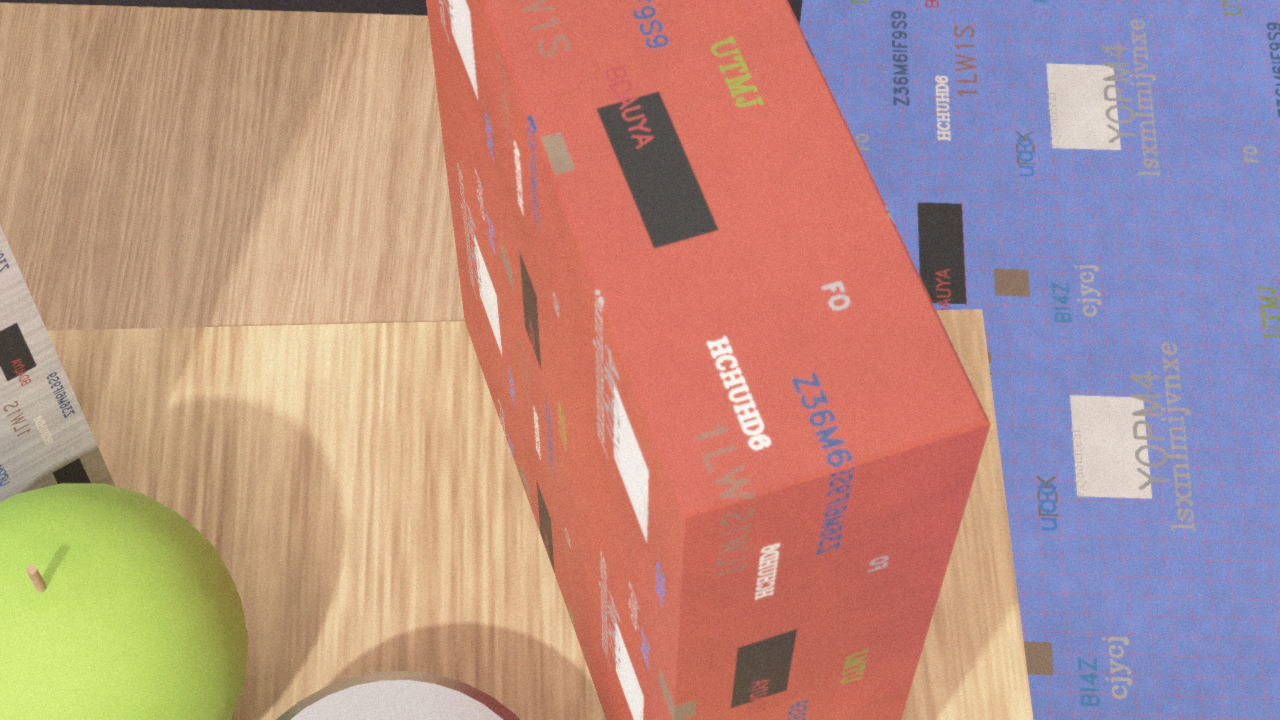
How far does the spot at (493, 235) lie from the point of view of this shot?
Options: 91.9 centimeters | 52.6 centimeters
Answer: 52.6 centimeters
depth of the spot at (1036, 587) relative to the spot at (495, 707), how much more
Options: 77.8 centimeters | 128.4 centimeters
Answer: 77.8 centimeters
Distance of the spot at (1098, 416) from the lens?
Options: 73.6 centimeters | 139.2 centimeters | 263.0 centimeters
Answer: 139.2 centimeters
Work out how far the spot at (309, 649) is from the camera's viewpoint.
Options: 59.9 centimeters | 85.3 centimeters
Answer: 59.9 centimeters
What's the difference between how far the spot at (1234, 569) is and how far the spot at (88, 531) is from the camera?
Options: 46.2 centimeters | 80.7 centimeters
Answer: 80.7 centimeters
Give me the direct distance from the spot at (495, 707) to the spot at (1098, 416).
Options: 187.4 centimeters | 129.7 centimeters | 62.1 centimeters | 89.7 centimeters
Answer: 89.7 centimeters
